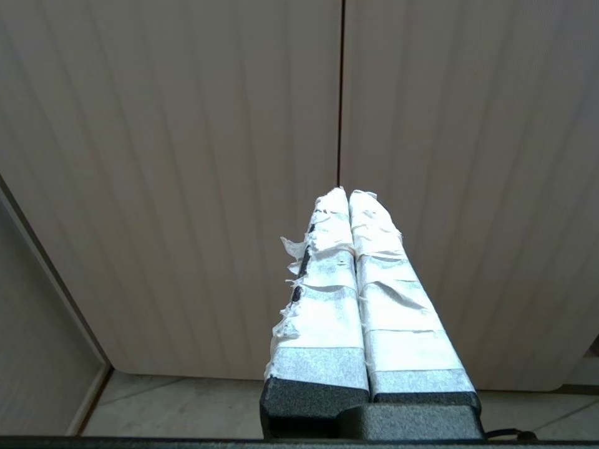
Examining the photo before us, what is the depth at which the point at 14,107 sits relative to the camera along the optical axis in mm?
451

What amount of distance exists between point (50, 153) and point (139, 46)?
0.185 meters

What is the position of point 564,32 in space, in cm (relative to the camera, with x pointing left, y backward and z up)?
(-24.2, -36.2, 17.5)

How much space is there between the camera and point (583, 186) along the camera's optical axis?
459 mm

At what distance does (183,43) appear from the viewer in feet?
1.290

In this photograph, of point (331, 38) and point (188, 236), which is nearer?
point (331, 38)

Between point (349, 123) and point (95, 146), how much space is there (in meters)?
0.290

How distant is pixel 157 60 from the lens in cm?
40.5

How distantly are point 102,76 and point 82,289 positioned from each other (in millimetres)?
370

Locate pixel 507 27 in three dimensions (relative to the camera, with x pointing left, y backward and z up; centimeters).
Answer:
(-18.9, -36.3, 17.9)

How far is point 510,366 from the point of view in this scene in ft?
2.281

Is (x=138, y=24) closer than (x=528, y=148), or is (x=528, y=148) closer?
(x=138, y=24)

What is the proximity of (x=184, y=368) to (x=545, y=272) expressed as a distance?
64.3cm

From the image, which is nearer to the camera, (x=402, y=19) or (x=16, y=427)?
(x=402, y=19)

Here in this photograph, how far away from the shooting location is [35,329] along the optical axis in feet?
2.151

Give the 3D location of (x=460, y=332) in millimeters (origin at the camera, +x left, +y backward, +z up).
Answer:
(-260, -646, -176)

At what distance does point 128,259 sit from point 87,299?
13.5cm

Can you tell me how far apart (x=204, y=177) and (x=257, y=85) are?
13.4cm

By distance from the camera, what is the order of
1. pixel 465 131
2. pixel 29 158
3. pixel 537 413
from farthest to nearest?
pixel 537 413 > pixel 29 158 > pixel 465 131

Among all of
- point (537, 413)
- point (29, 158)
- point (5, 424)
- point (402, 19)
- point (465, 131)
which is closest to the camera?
point (402, 19)

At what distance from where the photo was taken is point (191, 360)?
75.7 centimetres

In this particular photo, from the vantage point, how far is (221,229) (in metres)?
0.542

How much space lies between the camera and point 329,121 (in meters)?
0.433
